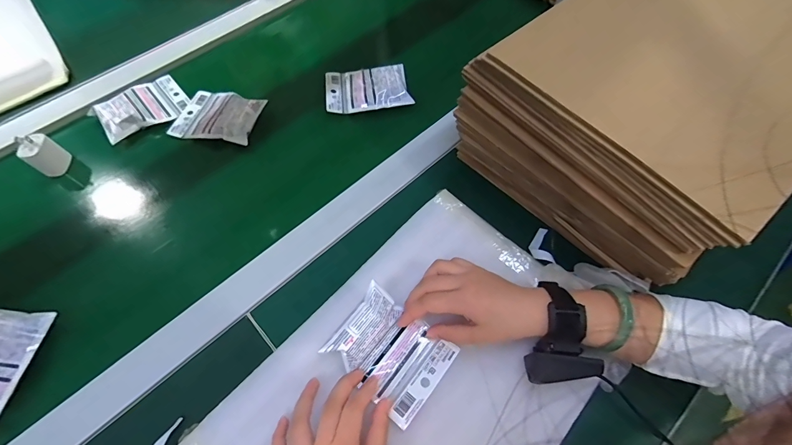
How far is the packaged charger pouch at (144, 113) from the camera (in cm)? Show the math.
Edges: (101, 125), (183, 91)
Real span ≈ 14.1 cm
Span in pixels = √((183 − 101)² + (125 − 91)²) = 89 px
Focal length ≈ 350 px
Distance = focal length × real span ÷ span in pixels = 350 × 14.1 ÷ 89 = 55.4 cm
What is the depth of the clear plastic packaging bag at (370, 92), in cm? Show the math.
Edges: (325, 95), (407, 85)
Real span ≈ 13.3 cm
Span in pixels = √((407 − 325)² + (95 − 85)²) = 83 px
Distance = focal length × real span ÷ span in pixels = 350 × 13.3 ÷ 83 = 56.1 cm
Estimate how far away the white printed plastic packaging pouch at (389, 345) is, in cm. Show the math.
Edges: (344, 322), (433, 391)
Real span ≈ 11.9 cm
Span in pixels = √((433 − 344)² + (391 − 322)²) = 113 px
Distance = focal length × real span ÷ span in pixels = 350 × 11.9 ÷ 113 = 36.9 cm
